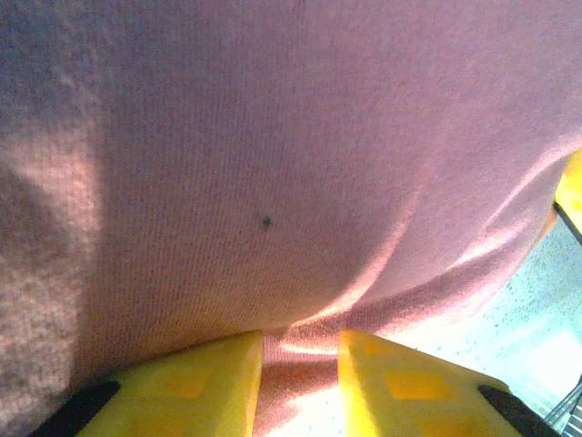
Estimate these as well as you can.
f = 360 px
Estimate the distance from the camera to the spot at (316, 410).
0.124 meters.

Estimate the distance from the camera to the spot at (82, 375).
0.067 meters.

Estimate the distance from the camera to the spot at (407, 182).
0.100 meters.

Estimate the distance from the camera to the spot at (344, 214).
0.091 meters.

